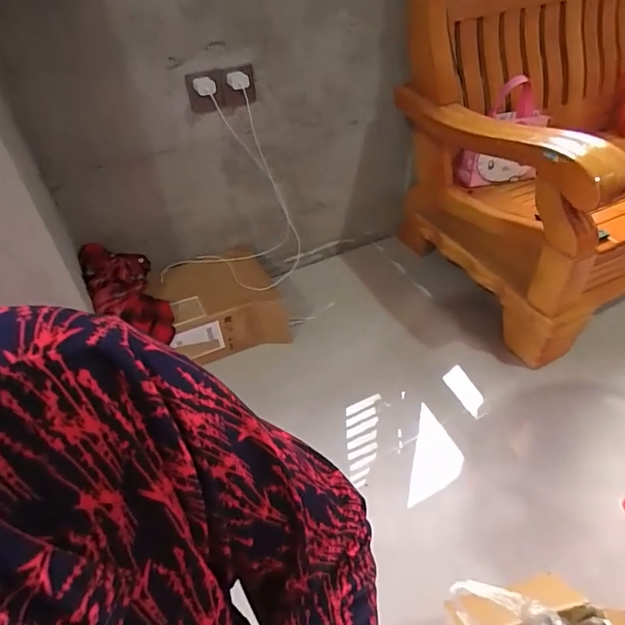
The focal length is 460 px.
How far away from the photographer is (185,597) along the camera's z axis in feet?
0.698

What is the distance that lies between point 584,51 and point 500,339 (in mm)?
1677

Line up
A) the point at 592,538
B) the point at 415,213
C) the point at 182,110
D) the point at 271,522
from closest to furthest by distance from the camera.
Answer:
the point at 271,522 → the point at 592,538 → the point at 182,110 → the point at 415,213

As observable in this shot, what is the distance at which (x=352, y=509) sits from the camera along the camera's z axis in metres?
0.337

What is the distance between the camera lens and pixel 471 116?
1252mm

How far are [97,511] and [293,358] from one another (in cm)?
128.2

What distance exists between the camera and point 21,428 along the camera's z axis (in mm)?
158

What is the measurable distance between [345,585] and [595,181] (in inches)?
37.93

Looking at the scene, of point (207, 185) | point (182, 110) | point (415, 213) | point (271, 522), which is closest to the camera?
point (271, 522)

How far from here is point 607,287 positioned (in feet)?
4.245

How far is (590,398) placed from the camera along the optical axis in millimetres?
1212

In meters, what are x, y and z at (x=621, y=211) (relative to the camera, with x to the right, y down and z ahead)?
(0.849, -0.277, 1.269)

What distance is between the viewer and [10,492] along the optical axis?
0.158 meters

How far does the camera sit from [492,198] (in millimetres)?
1468

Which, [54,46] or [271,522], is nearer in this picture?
[271,522]

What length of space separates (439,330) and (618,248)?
55.0 cm

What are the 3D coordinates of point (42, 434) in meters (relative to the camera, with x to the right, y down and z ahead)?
(-0.093, 0.042, 0.160)

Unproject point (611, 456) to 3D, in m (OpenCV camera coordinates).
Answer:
(0.692, 0.332, 1.067)

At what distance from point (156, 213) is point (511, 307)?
39.67 inches

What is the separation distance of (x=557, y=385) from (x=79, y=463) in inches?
52.65

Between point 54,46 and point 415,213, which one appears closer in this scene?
point 54,46

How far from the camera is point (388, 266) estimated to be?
1689mm

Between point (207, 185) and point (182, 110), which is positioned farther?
point (207, 185)
